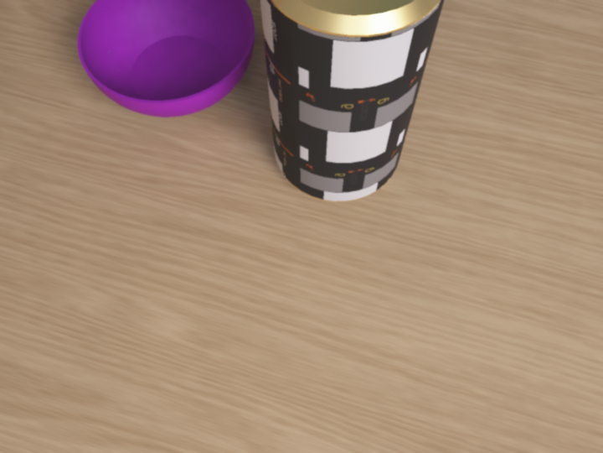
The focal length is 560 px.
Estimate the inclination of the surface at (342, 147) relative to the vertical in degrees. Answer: 0
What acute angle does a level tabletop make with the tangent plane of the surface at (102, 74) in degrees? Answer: 58
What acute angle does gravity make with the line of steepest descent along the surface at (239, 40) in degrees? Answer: 37
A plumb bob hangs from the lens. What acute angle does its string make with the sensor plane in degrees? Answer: 65
